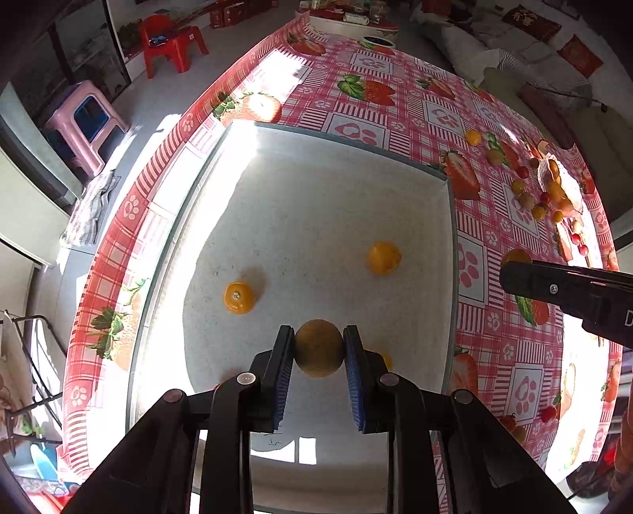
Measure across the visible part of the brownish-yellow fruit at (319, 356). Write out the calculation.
Actual span ≈ 2.9 cm
Edge pixels: (319, 318), (319, 377)
Span in pixels = 377 − 318 = 59 px
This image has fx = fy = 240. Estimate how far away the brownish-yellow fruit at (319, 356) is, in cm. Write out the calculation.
Distance from the camera = focal length × actual span / span in pixels = 240 × 2.9 / 59 = 11.8 cm
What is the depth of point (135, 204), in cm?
14.2
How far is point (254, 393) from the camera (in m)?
0.075
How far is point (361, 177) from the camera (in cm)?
21.5
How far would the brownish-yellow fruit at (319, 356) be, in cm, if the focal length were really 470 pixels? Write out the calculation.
Distance from the camera = focal length × actual span / span in pixels = 470 × 2.9 / 59 = 23.1 cm
